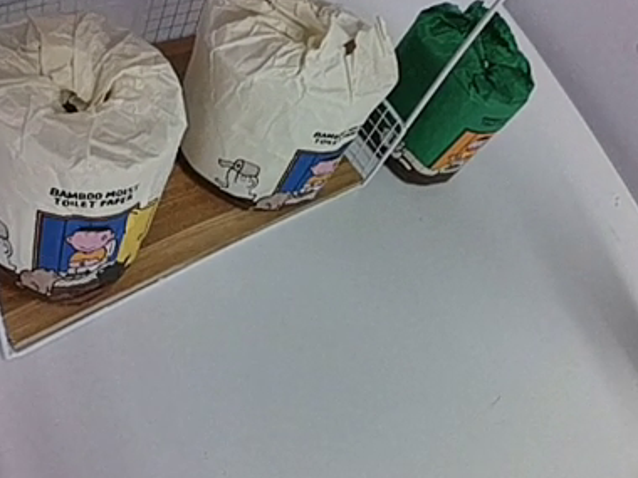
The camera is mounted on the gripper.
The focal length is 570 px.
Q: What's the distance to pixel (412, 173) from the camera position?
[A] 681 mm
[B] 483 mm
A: B
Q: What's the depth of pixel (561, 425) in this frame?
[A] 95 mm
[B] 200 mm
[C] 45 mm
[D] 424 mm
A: D
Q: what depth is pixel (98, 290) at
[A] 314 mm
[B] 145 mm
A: A
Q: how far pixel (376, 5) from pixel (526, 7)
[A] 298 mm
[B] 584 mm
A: A
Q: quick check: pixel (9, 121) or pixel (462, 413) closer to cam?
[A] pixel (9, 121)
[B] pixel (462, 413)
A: A
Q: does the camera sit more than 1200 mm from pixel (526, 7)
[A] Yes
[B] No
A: B
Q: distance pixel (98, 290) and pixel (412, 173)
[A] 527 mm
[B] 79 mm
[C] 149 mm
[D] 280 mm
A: D
